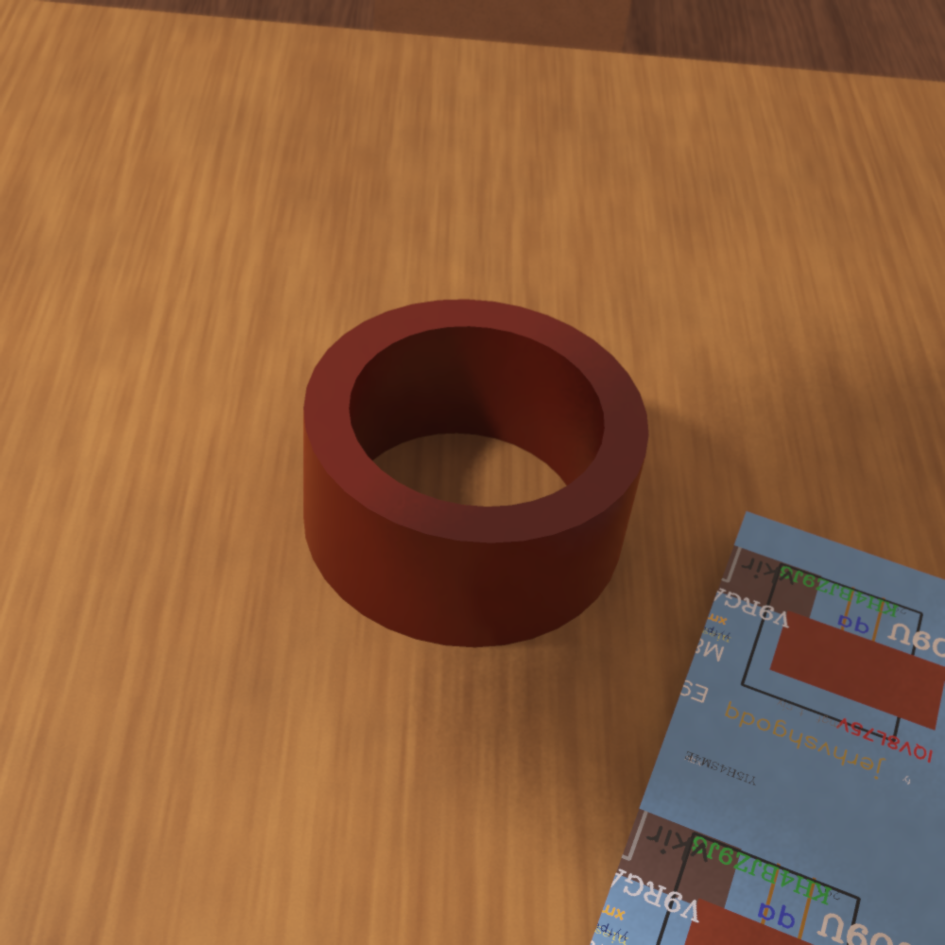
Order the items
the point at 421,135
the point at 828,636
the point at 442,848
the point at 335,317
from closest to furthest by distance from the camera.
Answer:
the point at 442,848 → the point at 828,636 → the point at 335,317 → the point at 421,135

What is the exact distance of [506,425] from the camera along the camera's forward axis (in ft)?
1.534

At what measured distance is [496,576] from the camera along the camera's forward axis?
39.0 cm

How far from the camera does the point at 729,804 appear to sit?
37.0 centimetres

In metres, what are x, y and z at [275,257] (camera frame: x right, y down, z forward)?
(-0.075, -0.082, 0.530)

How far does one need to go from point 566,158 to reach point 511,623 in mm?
258

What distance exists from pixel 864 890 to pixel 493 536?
132 mm

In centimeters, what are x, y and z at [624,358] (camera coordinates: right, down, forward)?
(5.5, -4.1, 50.8)

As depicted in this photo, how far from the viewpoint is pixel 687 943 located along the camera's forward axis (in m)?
0.342

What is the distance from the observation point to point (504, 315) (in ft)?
1.457

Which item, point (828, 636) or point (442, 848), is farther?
point (828, 636)

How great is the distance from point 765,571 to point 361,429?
133 mm

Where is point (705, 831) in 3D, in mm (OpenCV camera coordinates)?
(61, 93, 364)

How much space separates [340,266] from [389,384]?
103mm

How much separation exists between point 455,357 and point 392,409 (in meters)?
0.027

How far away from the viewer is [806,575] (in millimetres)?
427

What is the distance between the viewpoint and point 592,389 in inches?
16.77

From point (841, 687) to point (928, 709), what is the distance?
0.025 meters

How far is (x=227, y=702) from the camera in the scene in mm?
393

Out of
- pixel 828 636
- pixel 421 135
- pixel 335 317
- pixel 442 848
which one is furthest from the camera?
pixel 421 135

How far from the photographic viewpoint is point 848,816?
370 millimetres

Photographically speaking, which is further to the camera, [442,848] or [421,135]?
[421,135]
